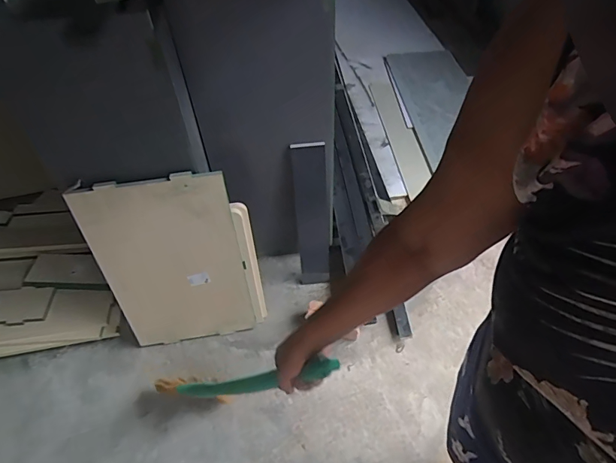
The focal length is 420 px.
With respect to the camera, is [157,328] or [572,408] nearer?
[572,408]

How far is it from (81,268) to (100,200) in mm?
477

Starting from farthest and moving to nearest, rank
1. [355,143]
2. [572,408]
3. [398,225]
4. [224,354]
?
[355,143] → [224,354] → [398,225] → [572,408]

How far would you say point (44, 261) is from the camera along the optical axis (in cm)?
133.2

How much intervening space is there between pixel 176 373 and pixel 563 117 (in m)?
1.24

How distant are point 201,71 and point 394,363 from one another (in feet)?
3.09

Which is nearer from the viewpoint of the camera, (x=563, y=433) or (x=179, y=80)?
(x=563, y=433)

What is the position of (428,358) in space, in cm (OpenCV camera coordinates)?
(36.1, 38.1, 124.8)

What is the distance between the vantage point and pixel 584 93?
19.7cm

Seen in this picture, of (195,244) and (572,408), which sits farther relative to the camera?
(195,244)

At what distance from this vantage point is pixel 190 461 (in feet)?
3.53

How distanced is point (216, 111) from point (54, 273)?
2.456 ft

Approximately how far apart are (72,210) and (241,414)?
2.224 ft

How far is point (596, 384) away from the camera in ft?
0.75

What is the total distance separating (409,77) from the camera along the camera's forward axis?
1992 millimetres

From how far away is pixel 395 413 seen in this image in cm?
115.4

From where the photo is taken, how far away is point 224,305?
1.23 metres

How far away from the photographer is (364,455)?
3.575 feet

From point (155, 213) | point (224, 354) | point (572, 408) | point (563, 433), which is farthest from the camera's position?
point (224, 354)

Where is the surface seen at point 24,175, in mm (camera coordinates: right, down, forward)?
(-1059, -209, 1595)

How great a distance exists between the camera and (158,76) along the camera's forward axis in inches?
33.26

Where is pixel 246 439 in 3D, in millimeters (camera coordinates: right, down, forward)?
(-163, 553, 1113)

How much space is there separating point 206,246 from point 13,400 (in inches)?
26.24
